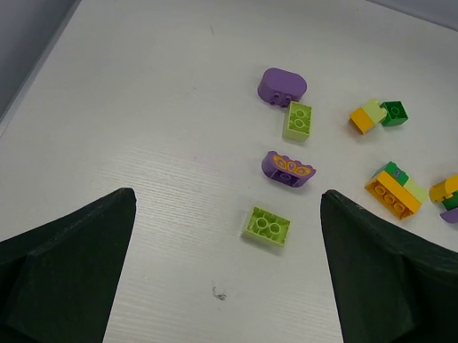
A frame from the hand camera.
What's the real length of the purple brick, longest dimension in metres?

approx. 0.059 metres

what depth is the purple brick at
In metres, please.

approx. 0.416 metres

